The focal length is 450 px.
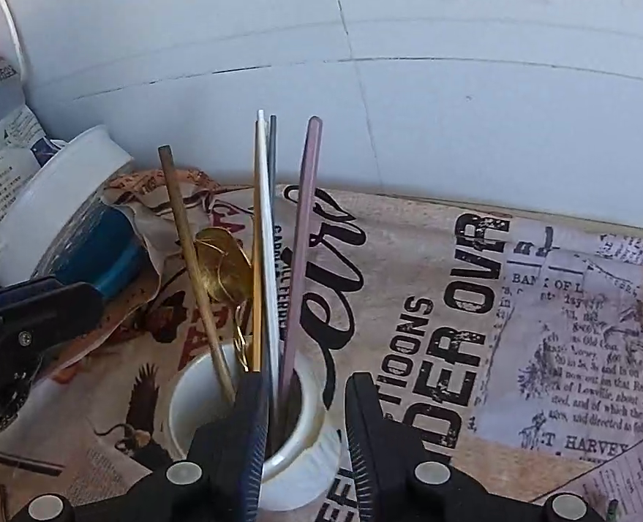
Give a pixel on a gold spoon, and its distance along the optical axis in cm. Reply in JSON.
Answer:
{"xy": [220, 262], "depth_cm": 24.5}

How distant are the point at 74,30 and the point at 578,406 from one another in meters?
0.539

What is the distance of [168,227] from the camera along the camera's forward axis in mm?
436

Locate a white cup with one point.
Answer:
[306,471]

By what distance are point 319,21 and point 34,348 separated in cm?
27.2

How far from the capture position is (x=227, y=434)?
8.9 cm

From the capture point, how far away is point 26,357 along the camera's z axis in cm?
12.1

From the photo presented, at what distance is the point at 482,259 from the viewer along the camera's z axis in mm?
371

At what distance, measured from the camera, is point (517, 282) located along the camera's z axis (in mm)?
350

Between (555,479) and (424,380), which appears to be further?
(424,380)

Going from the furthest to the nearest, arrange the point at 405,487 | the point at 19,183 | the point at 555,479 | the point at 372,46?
the point at 19,183
the point at 372,46
the point at 555,479
the point at 405,487

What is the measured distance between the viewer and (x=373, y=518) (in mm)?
64

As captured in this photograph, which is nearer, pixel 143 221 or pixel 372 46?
pixel 372 46

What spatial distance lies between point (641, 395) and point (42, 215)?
1.589 ft

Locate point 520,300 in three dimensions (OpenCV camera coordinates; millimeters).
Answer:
(161, 30, 339)

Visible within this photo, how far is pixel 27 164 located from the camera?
14.36 inches

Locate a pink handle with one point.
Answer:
[301, 233]

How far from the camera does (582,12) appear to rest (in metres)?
0.209

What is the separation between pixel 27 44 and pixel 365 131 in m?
0.386

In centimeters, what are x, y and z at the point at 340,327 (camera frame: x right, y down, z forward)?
(1.6, 5.4, 36.4)
